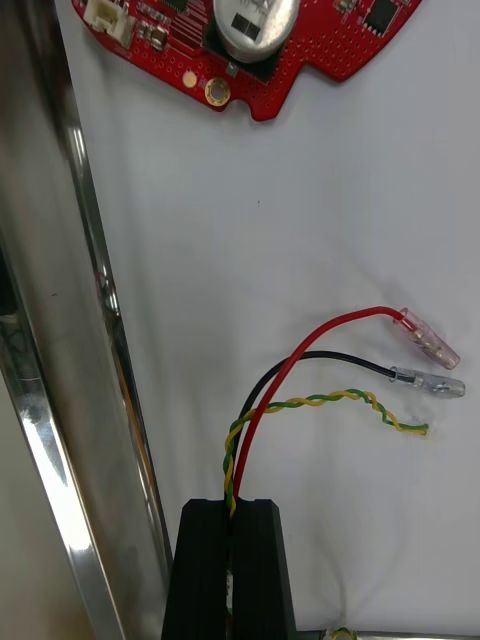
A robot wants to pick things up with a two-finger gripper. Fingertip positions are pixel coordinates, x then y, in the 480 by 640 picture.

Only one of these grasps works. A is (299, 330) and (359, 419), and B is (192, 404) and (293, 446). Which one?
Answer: B

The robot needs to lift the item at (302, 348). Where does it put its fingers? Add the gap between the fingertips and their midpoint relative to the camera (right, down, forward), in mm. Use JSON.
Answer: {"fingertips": [[225, 395], [279, 430]], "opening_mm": 21, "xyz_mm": [7, 29, 122]}

